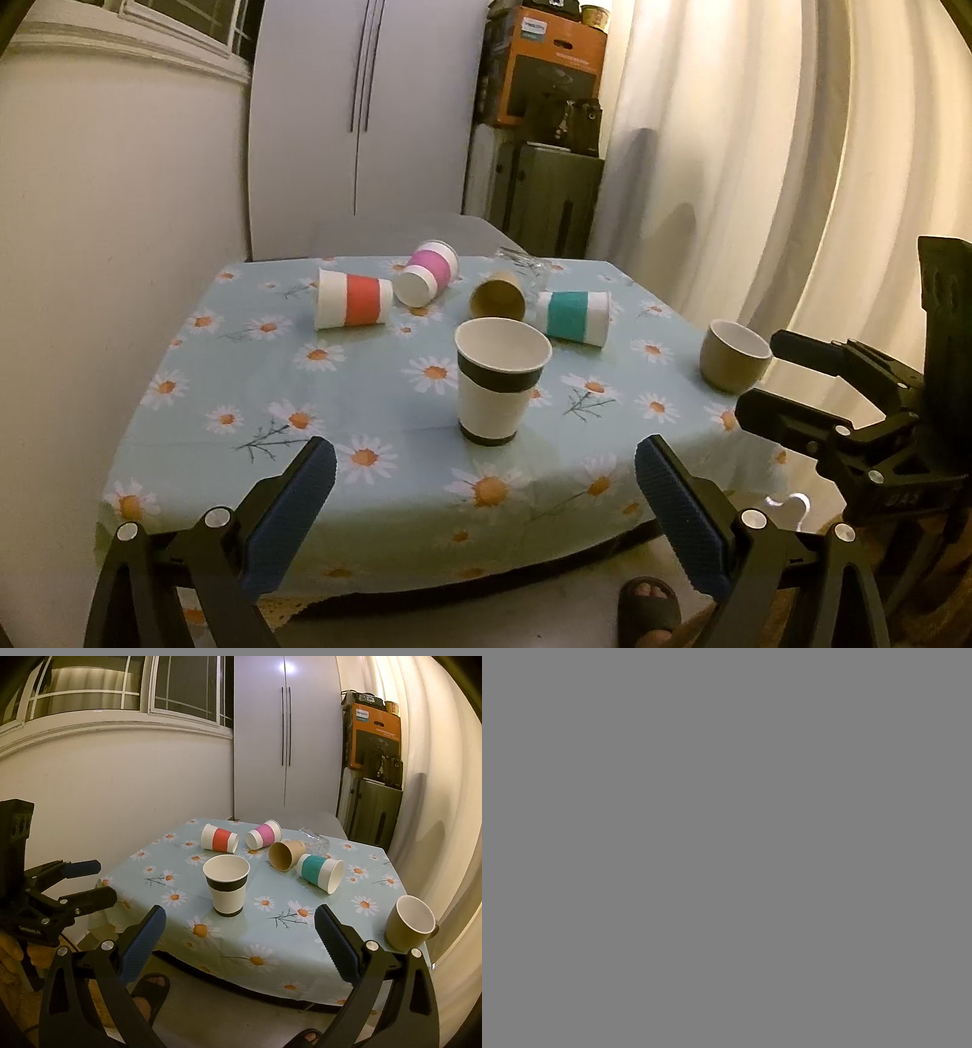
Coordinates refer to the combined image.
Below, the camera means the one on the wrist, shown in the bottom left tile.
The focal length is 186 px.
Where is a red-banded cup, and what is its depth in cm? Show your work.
Position in the image: (220, 839)
Edge pixels: (201, 834), (236, 846)
Size in the image = sqrt((236 - 201)^2 + (846 - 834)^2) = 37 px
Real size ≈ 10.1 cm
Distance = focal length * real size / size in the image = 186 * 10.1 / 37 = 50.8 cm
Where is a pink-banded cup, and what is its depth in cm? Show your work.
Position in the image: (264, 834)
Edge pixels: (246, 844), (280, 827)
Size in the image = sqrt((280 - 246)^2 + (844 - 827)^2) = 38 px
Real size ≈ 10.8 cm
Distance = focal length * real size / size in the image = 186 * 10.8 / 38 = 52.9 cm
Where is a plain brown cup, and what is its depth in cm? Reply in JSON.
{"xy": [286, 855], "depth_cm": 42.4}
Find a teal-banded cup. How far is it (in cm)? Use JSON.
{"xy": [321, 872], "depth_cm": 34.1}
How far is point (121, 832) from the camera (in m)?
0.736
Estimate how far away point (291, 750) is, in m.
1.378
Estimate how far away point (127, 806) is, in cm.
73.5
